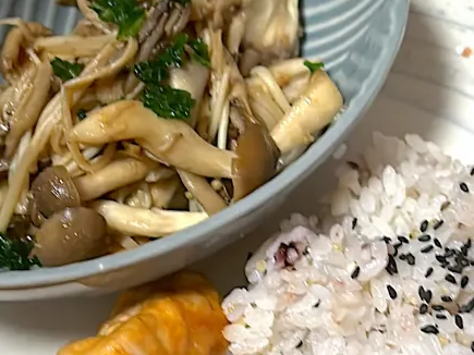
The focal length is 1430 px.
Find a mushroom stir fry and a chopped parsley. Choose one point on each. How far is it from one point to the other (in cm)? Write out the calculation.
Mushroom stir fry: at (136, 114), depth: about 35.4 cm
Chopped parsley: at (171, 59), depth: about 36.4 cm
Offset across the image: about 1.7 cm
Depth offset = 36.4 - 35.4 = 1.0 cm
Distance = sqrt(offset across the image^2 + depth offset^2) = sqrt(1.7^2 + 1.0^2) = 2.0 cm
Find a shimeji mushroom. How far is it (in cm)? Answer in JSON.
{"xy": [154, 138], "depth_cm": 35.5}
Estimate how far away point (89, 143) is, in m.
0.35
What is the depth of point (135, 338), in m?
0.32
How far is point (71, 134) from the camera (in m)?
0.35
